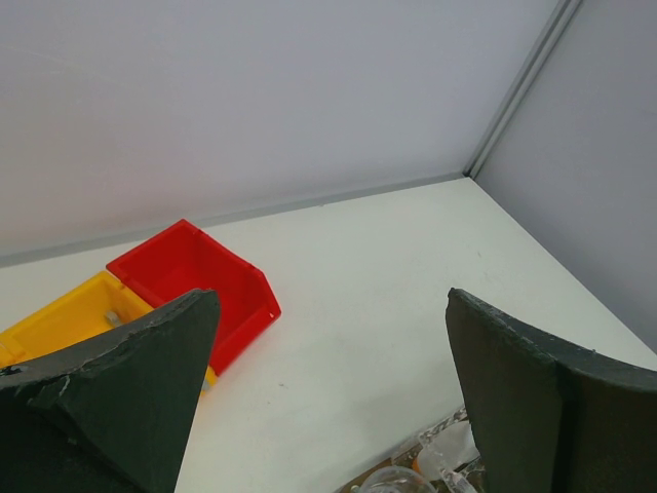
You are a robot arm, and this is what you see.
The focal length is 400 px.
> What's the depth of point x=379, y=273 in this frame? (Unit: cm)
66.7
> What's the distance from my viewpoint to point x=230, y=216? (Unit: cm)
69.2
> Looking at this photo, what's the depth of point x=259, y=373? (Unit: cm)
50.4
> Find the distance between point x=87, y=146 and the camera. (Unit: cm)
50.1
